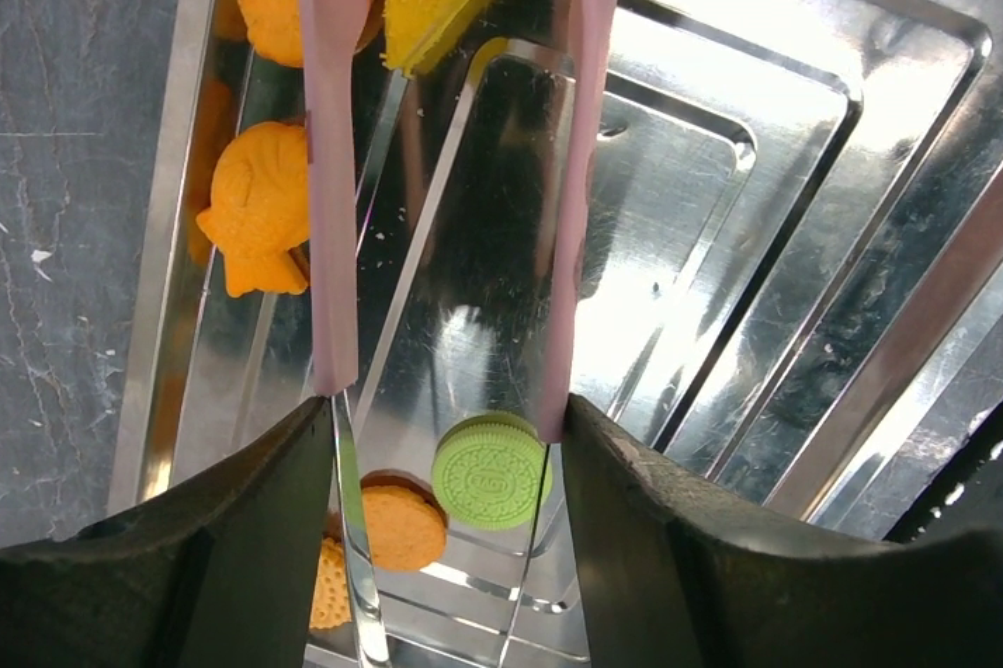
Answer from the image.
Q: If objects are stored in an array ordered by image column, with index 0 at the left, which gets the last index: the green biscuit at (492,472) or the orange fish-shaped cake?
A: the green biscuit
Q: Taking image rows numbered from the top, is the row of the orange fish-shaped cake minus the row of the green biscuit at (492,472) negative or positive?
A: negative
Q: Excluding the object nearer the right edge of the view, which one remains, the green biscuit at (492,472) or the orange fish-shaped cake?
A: the orange fish-shaped cake
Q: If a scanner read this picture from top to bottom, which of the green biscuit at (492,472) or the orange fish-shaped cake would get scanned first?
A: the orange fish-shaped cake
